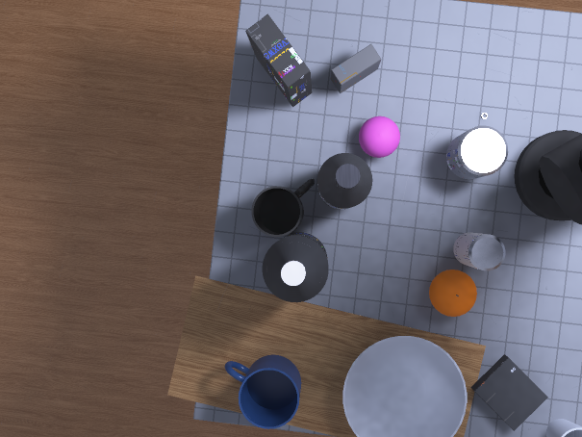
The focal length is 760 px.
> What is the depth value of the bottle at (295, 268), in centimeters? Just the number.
93
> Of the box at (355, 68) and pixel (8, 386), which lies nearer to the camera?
box at (355, 68)
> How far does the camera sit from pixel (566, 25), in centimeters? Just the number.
122
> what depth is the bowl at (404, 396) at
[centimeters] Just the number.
123
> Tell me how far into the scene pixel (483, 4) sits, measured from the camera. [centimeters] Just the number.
122
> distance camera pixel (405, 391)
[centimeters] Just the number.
123
